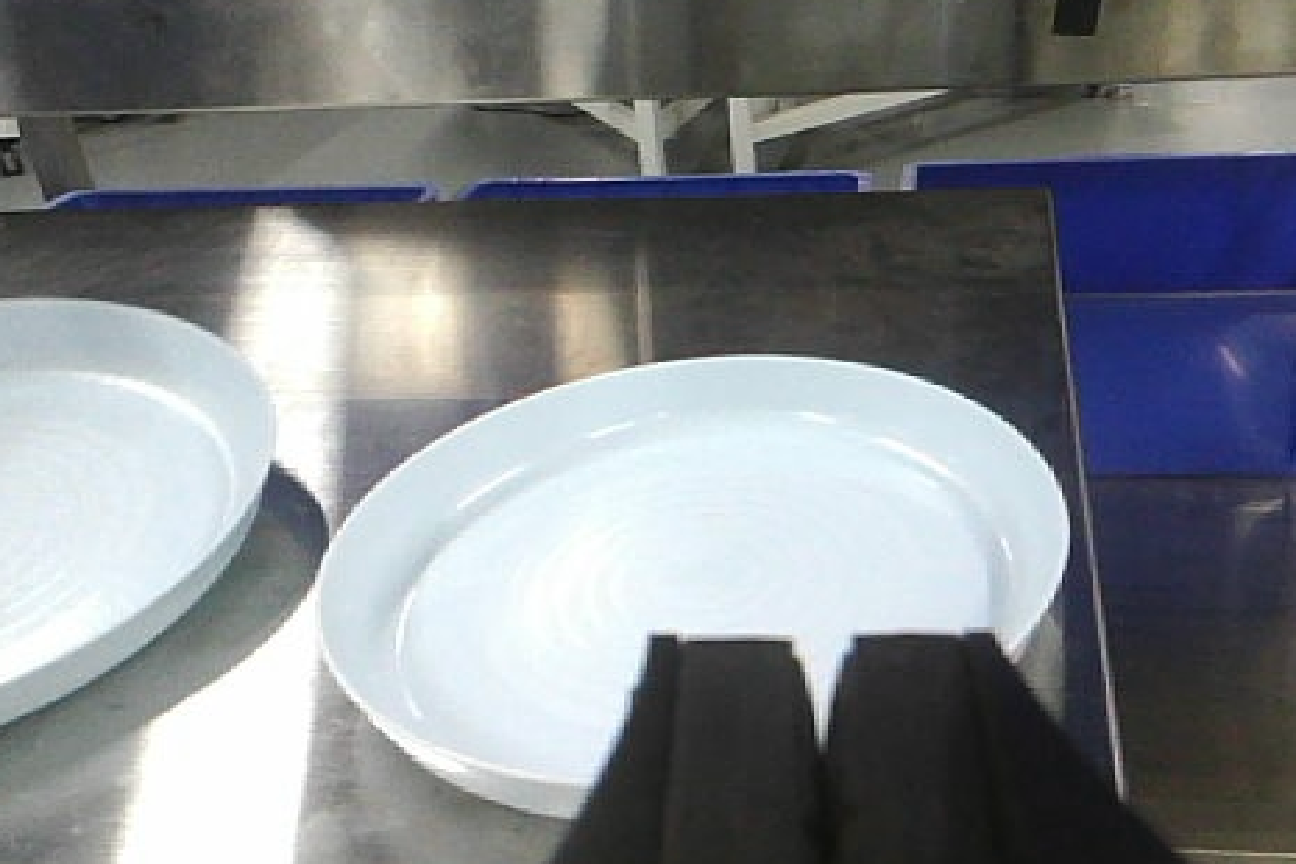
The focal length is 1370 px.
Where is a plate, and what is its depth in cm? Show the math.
Pixel: (809, 503)
Edge pixels: (341, 682), (1018, 433)
Apparent span = sqrt((1018 - 341)^2 + (682 - 433)^2) = 721 px
Real span ≈ 18.0 cm
Distance = focal length * real span / apparent span = 1370 * 18.0 / 721 = 34.2 cm
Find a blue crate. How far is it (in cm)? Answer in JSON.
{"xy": [1275, 307], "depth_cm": 105.2}
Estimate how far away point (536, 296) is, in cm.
52.8
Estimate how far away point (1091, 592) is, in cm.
34.1
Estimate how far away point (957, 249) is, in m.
0.541
